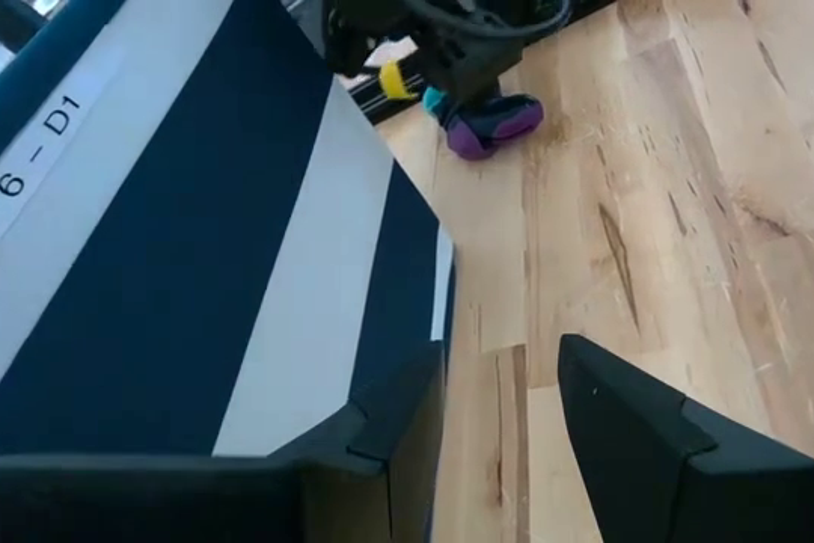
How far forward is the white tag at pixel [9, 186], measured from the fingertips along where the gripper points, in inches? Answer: 1.1
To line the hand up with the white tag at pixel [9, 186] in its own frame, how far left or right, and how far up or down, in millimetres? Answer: left 126; up 35
